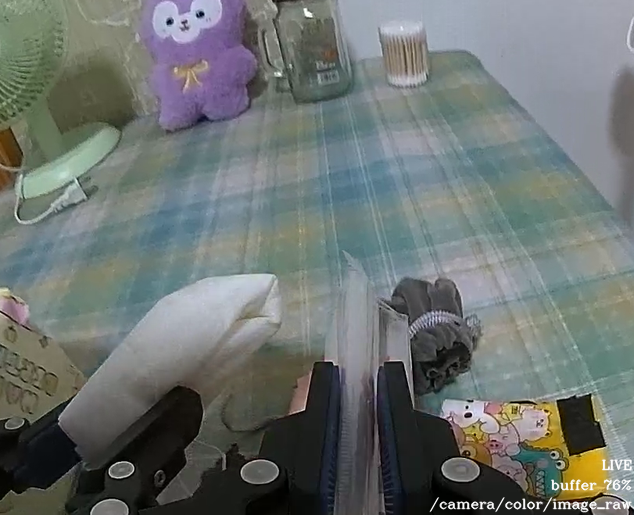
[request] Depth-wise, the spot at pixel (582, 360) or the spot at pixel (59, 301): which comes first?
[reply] the spot at pixel (582, 360)
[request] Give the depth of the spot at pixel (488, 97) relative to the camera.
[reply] about 472 mm
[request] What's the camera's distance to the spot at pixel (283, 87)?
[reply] about 611 mm
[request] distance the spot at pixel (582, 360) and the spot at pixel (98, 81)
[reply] about 694 mm
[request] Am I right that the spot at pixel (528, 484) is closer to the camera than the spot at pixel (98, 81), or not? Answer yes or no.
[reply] yes
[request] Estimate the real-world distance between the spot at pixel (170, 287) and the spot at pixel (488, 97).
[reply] about 372 mm
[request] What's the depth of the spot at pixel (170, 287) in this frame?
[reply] about 344 mm
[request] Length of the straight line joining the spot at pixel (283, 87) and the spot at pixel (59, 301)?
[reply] about 398 mm
